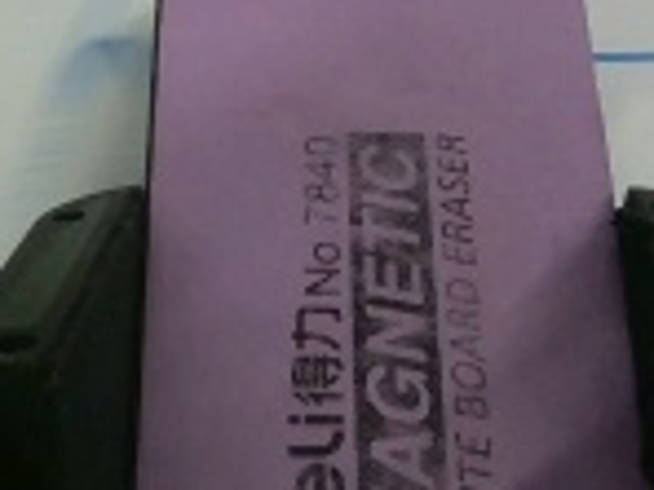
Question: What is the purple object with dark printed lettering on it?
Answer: A magnetic whiteboard eraser

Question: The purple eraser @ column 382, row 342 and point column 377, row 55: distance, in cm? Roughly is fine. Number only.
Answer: 3

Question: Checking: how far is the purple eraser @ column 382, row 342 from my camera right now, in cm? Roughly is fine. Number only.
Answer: 9

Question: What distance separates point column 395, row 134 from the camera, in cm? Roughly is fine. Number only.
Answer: 9

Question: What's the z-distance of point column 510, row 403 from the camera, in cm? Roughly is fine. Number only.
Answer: 9

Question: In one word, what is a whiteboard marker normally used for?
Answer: Writing

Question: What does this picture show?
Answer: A purple Deli magnetic whiteboard eraser is seen close up between two dark gripper fingers, with a white surface bearing blue marks behind it.

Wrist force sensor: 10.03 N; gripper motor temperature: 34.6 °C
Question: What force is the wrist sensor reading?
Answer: 10.03 N

